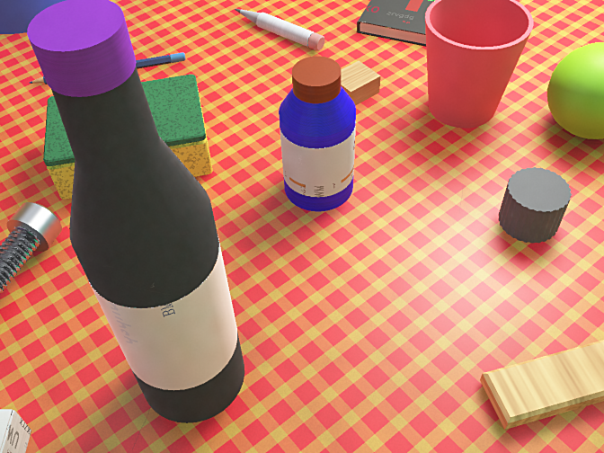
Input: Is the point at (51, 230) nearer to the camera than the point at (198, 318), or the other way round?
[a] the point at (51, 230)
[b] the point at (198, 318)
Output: b
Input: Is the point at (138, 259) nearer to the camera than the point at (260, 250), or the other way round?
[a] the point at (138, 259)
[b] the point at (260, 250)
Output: a
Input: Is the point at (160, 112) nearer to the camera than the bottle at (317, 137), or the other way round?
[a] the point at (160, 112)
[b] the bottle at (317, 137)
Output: b
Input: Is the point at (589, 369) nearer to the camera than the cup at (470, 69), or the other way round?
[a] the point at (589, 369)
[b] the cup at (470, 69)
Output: a
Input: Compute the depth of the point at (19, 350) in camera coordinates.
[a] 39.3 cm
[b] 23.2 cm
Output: a
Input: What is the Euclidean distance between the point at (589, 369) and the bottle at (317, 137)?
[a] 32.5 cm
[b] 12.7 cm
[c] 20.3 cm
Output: c
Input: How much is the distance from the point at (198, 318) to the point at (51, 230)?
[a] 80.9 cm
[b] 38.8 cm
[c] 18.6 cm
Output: c
